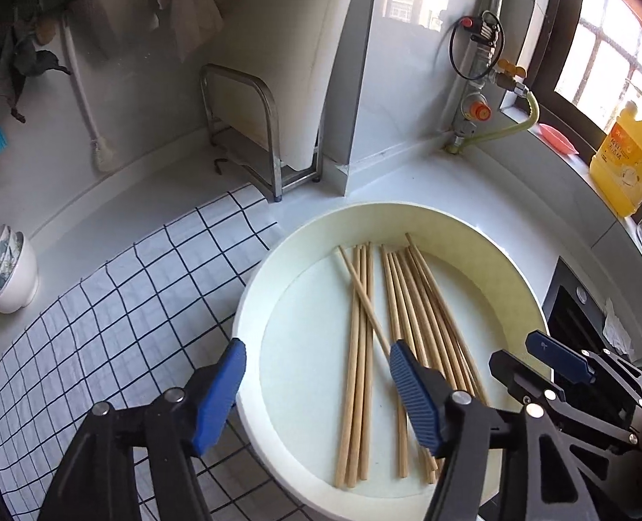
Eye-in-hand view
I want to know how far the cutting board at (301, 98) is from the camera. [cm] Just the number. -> 23.3
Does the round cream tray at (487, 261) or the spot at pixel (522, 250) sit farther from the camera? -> spot at pixel (522, 250)
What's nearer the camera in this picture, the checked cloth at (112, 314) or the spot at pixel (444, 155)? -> checked cloth at (112, 314)
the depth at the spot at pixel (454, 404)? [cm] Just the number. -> 6.7
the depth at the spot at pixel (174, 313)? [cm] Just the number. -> 26.2
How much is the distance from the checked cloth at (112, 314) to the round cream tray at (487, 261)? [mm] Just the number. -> 440
